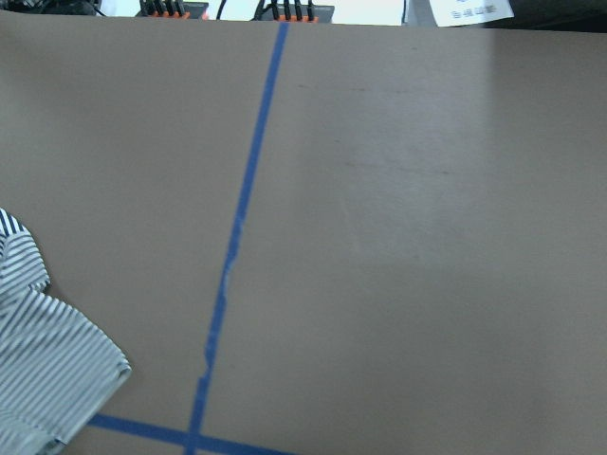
Say which is nearer to the lens: the surface at column 466, row 409 or the surface at column 335, row 45. Return JSON.
Answer: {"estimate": "surface at column 466, row 409"}
Say which is nearer to the lens: the surface at column 489, row 194 or the surface at column 395, row 27. Return JSON.
Answer: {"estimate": "surface at column 489, row 194"}
At what distance from the camera does the surface at column 377, row 141 appear in inches? Return JSON.
Answer: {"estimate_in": 15.8}
What's the depth of the surface at column 373, row 88 in this frame in inches? Return JSON.
Answer: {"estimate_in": 16.6}
